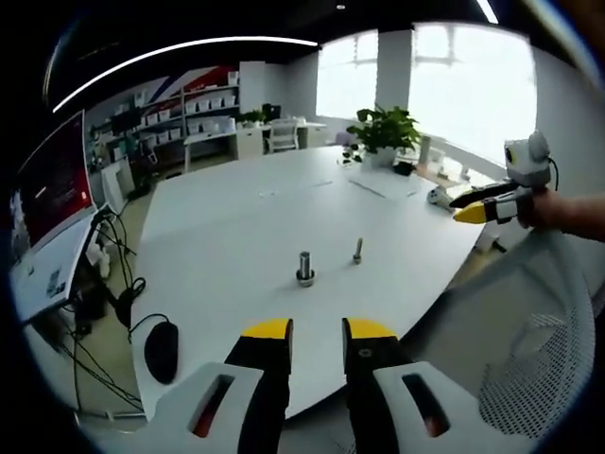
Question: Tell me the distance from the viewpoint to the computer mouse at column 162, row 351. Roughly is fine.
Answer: 0.20 m

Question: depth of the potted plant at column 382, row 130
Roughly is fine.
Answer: 0.94 m

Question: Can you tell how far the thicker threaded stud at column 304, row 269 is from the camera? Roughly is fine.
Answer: 0.35 m

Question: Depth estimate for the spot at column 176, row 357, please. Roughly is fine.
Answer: 0.21 m

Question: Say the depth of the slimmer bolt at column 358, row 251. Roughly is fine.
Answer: 0.40 m

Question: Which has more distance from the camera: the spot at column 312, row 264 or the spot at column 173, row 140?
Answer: the spot at column 173, row 140

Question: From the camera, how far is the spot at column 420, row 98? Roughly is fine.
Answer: 2.05 m

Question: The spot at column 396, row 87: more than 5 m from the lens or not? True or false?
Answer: false

